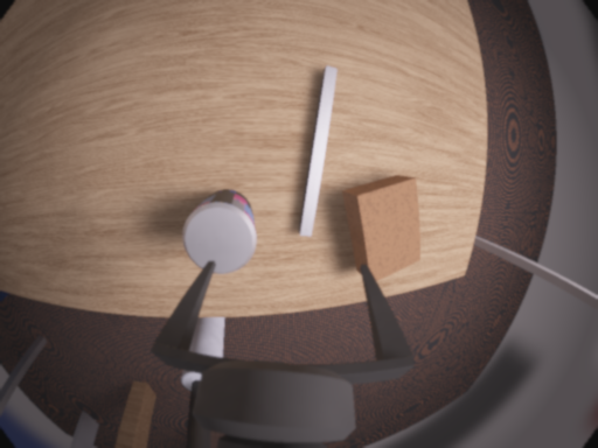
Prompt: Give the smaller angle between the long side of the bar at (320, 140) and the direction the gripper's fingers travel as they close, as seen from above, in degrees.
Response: 82

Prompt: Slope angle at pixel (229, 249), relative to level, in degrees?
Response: 0

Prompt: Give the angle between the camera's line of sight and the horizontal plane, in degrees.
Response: 69

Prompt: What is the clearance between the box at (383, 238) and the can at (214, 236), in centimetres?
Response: 13.6

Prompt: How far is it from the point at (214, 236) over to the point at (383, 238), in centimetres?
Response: 23.6

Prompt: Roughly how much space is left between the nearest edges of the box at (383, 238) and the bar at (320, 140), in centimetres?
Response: 4.3

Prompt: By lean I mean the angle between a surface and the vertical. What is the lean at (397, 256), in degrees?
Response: 90

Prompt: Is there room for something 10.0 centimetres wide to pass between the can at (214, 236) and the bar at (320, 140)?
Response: nope

